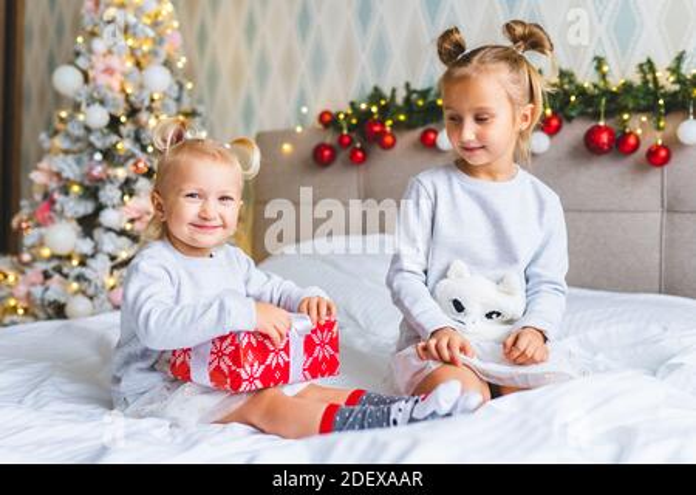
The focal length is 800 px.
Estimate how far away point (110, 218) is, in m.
3.04
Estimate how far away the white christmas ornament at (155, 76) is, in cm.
310.7
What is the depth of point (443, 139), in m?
2.63
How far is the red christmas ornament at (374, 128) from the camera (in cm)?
277.5
